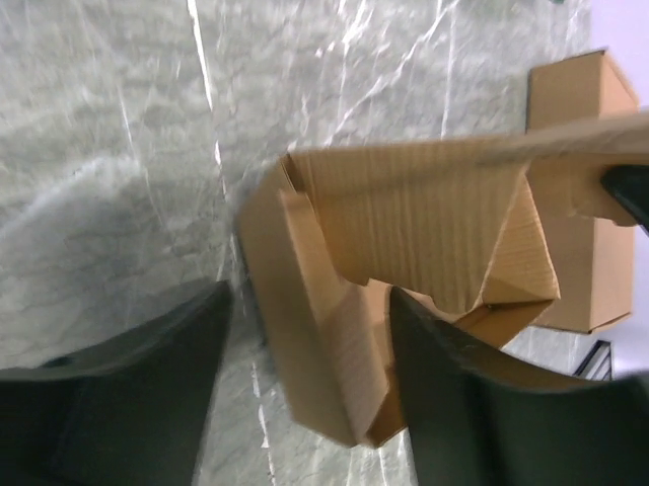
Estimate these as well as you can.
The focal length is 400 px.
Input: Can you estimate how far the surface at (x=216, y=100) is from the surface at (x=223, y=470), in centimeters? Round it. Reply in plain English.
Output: As the crow flies, the surface at (x=223, y=470) to the surface at (x=216, y=100) is 17 cm.
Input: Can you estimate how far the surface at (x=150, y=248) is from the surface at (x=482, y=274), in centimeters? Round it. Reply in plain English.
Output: As the crow flies, the surface at (x=482, y=274) to the surface at (x=150, y=248) is 12 cm.
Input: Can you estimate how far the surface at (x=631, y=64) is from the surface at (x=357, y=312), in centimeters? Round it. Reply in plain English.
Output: As the crow flies, the surface at (x=357, y=312) to the surface at (x=631, y=64) is 64 cm.
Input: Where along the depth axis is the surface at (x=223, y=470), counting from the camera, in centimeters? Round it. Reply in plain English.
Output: The surface at (x=223, y=470) sits 18 cm from the camera.
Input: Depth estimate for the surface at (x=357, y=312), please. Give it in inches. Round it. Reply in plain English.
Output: The distance between the lens and the surface at (x=357, y=312) is 6 in.
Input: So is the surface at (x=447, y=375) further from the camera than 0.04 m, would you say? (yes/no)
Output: Yes
